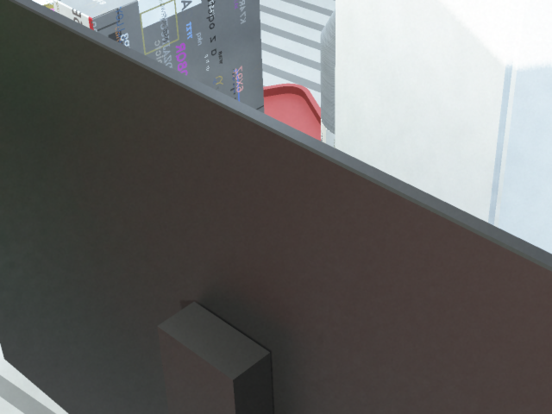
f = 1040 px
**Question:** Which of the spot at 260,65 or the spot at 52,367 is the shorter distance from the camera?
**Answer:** spot at 52,367

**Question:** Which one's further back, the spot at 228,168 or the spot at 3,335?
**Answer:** spot at 3,335

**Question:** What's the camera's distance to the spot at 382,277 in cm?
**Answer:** 41.8

